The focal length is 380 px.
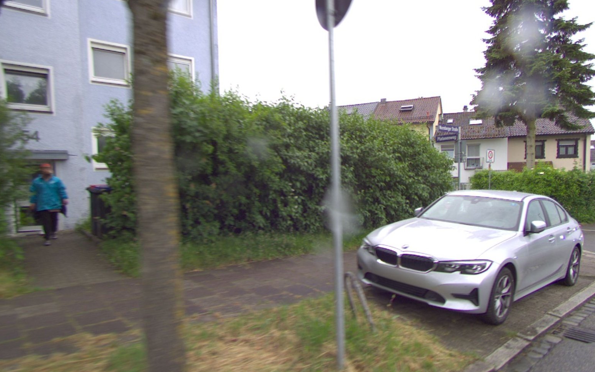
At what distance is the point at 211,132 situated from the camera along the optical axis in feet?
20.4

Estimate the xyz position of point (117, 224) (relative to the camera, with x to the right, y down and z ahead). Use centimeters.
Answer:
(-323, 65, 674)

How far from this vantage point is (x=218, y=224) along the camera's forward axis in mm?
6950

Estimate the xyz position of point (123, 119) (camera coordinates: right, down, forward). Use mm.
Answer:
(-3026, -1105, 6561)

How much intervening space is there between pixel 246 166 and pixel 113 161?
2504mm

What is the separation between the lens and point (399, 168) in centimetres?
995

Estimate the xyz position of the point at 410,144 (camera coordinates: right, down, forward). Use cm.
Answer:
(339, -121, 1151)

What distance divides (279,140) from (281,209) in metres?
2.61

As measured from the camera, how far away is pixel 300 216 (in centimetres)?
841

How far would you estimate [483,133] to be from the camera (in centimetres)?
3297

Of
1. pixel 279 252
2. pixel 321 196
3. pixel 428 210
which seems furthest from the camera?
pixel 321 196

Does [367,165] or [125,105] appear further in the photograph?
[367,165]

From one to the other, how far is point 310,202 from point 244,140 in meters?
2.43

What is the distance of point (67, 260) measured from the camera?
245 inches

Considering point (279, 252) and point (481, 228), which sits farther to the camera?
point (279, 252)

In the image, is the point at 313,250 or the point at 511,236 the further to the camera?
the point at 313,250

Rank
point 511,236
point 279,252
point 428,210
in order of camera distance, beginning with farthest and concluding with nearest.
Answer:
point 279,252
point 428,210
point 511,236

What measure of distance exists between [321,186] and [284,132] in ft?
4.82

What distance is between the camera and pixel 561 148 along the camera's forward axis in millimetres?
32271

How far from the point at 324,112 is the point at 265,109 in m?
2.02

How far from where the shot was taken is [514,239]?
4.59 meters

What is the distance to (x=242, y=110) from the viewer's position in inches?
302

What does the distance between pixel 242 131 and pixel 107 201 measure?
107 inches
